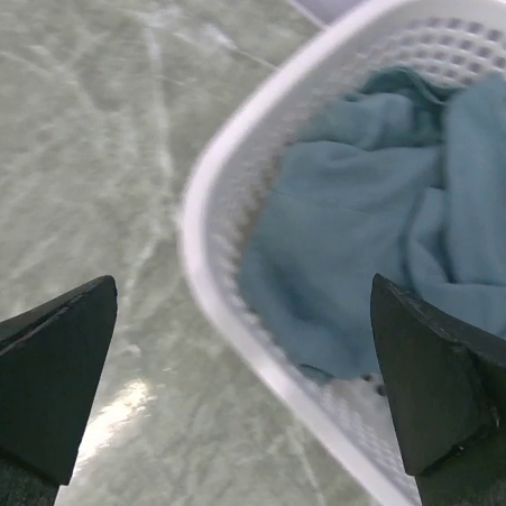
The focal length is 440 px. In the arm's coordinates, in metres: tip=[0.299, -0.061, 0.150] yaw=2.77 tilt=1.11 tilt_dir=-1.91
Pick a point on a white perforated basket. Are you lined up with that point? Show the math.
White perforated basket: pixel (495, 29)
Spot straight below the gripper: (257, 307)
Gap right in the image ≈ 0.134 m
Gap up in the image ≈ 0.153 m
Image right, in the arm's axes = (cos(yaw), sin(yaw)) = (cos(2.77), sin(2.77)) = (-0.932, 0.363)
Image up, in the arm's axes = (-sin(yaw), cos(yaw)) = (-0.363, -0.932)
Move = gap right · image right + gap up · image up = 0.134 · (-0.932, 0.363) + 0.153 · (-0.363, -0.932) = (-0.180, -0.094) m
Goal = tip + move = (0.299, -0.061) + (-0.180, -0.094) = (0.119, -0.155) m
Distance to move = √((-0.180)² + (-0.094)²) = 0.203 m
Lined up (within 0.02 m)? 0.203 ≥ 0.02, so no
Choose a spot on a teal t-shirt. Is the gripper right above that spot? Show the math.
Teal t-shirt: pixel (394, 238)
Spot straight below the gripper: (257, 307)
Gap right in the image ≈ 0.074 m
Gap up in the image ≈ 0.039 m
Image right, in the arm's axes = (cos(yaw), sin(yaw)) = (cos(2.77), sin(2.77)) = (-0.932, 0.363)
Image up, in the arm's axes = (-sin(yaw), cos(yaw)) = (-0.363, -0.932)
Move = gap right · image right + gap up · image up = 0.074 · (-0.932, 0.363) + 0.039 · (-0.363, -0.932) = (-0.083, -0.009) m
Goal = tip + move = (0.299, -0.061) + (-0.083, -0.009) = (0.216, -0.070) m
Distance to move = √((-0.083)² + (-0.009)²) = 0.083 m
Lined up (within 0.02 m)? 0.083 ≥ 0.02, so no
